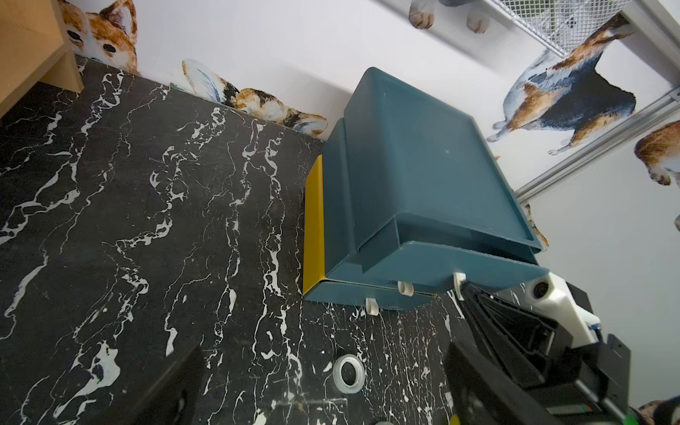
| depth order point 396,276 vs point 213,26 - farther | point 213,26 |
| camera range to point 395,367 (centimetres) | 38.4 |
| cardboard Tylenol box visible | no |
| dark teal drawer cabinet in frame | yes |
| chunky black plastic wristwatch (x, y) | no chunky black plastic wristwatch in view |
